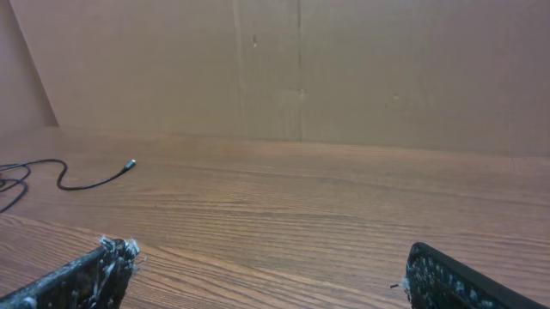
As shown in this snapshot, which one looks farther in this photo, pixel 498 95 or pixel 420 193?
pixel 498 95

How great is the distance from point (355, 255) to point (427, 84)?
37.7 cm

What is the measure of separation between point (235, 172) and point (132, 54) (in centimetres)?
44.2

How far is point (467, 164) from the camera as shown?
20.10 inches

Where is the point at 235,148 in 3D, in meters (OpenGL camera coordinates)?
(-0.086, 0.012, -0.655)

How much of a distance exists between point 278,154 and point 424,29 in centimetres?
36.3

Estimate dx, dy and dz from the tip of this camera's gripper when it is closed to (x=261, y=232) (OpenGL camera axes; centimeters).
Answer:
(-1.5, -7.4, -29.0)

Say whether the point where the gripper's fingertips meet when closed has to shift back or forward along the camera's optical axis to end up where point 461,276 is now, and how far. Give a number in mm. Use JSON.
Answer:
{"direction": "back", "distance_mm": 24}

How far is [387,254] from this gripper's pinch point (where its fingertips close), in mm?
289

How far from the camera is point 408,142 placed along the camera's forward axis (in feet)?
1.927

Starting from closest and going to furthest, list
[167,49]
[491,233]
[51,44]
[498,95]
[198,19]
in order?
[491,233] → [498,95] → [198,19] → [167,49] → [51,44]

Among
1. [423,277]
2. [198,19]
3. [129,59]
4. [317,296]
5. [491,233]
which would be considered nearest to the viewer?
[423,277]

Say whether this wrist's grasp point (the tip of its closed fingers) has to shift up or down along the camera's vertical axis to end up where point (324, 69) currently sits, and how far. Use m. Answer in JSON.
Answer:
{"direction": "up", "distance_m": 0.210}

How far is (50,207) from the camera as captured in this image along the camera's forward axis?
479 mm

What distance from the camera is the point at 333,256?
1.108 ft

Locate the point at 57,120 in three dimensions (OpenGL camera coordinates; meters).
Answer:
(-0.707, 0.108, -0.906)

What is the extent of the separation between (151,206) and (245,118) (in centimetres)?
31.3

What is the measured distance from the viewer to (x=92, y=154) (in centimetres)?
67.7

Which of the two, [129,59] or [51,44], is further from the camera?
[51,44]

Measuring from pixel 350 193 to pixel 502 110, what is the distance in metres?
0.336

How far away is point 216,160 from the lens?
60.4cm

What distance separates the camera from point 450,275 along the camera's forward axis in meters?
0.074

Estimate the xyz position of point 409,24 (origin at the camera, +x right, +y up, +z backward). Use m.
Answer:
(0.248, 0.234, -0.501)

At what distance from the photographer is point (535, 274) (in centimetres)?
29.4

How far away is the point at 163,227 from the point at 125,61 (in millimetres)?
523

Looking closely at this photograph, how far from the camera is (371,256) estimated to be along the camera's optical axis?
13.13 inches

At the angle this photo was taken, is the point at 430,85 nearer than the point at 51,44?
Yes
